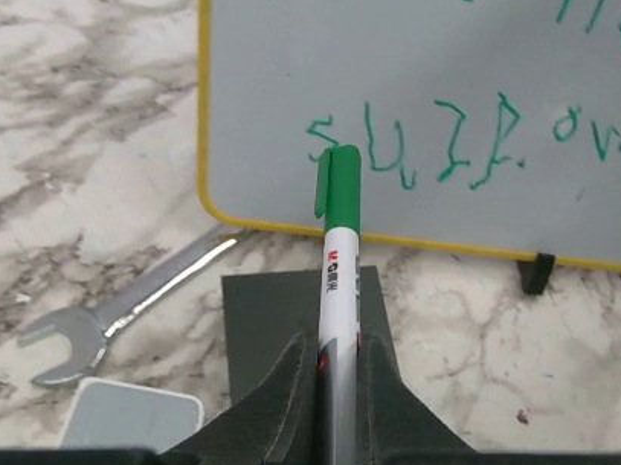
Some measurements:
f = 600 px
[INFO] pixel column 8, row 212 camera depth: 41 centimetres
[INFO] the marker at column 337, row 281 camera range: 16 centimetres
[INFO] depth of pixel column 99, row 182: 43 centimetres
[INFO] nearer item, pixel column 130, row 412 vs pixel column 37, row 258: pixel column 130, row 412
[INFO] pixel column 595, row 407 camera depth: 37 centimetres
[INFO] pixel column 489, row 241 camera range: 40 centimetres
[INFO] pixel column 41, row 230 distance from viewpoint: 41 centimetres
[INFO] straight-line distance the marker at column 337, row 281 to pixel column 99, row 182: 32 centimetres
